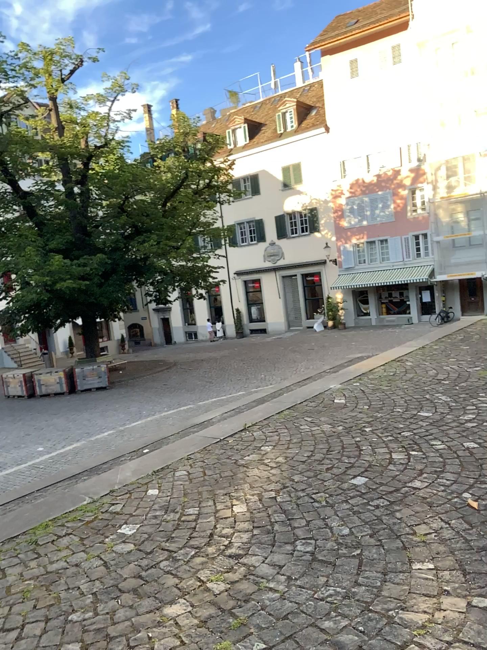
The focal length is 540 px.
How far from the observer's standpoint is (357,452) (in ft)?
12.6

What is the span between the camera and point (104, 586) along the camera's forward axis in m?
2.45

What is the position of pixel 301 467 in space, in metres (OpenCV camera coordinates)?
(0.40, 1.01, 3.69)

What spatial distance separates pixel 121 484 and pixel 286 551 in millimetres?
1472

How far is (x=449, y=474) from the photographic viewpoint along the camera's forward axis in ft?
10.8

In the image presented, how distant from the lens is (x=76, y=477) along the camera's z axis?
12.1 ft

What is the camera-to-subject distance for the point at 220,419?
496 centimetres

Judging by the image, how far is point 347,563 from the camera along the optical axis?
8.00ft

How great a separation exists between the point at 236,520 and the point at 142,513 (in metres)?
0.60

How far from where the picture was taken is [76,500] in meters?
3.42

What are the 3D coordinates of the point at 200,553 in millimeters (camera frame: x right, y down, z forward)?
(-205, 1152, 2656)

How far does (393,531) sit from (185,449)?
1973 millimetres

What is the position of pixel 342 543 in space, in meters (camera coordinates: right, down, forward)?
(0.48, 1.09, 2.62)

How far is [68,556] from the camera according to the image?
2.76 meters

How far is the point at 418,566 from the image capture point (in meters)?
2.37
